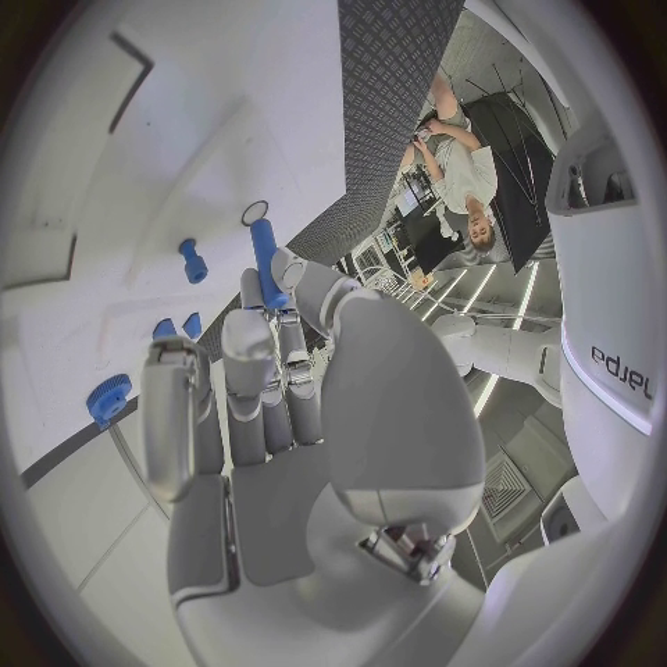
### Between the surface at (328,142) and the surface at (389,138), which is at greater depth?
the surface at (389,138)

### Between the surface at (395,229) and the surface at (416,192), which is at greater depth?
the surface at (395,229)

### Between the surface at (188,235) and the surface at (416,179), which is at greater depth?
the surface at (416,179)

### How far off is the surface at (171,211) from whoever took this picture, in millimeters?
approximately 68 mm

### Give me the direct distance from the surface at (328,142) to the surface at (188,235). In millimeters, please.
approximately 111 mm

